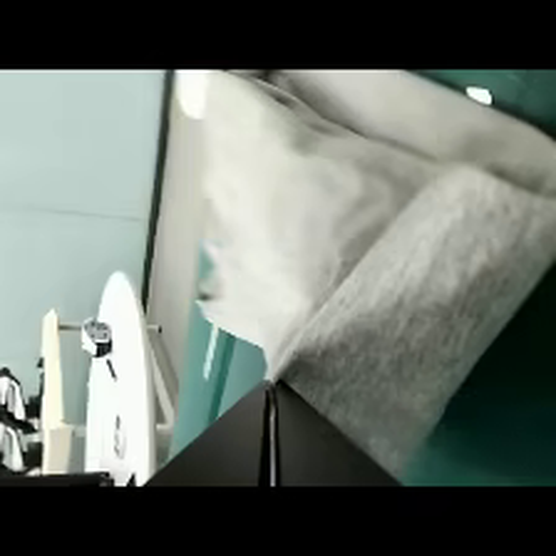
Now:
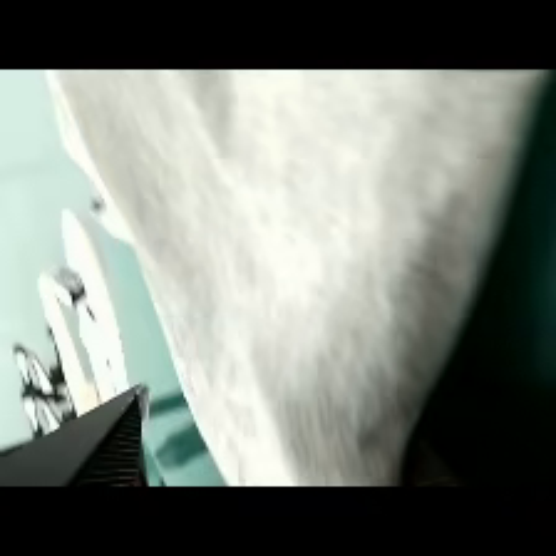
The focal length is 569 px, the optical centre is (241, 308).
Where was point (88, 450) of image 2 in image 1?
on the gripper
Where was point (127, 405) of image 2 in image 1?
on the gripper
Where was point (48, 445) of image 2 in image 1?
on the gripper
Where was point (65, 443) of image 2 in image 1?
on the gripper
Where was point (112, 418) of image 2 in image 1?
on the gripper
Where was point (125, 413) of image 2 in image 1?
on the gripper
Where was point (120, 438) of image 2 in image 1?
on the gripper
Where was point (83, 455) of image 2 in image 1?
on the gripper
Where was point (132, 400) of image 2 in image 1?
on the gripper
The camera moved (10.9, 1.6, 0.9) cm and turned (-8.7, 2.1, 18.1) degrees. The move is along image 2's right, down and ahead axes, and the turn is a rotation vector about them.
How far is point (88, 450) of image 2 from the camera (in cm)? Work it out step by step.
Match in image 1: it moves with the camera, so can't triangulate
Depth by eye: about 12.1 cm
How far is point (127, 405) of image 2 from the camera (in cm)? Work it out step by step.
Match in image 1: it moves with the camera, so can't triangulate
Depth by eye: about 14.5 cm
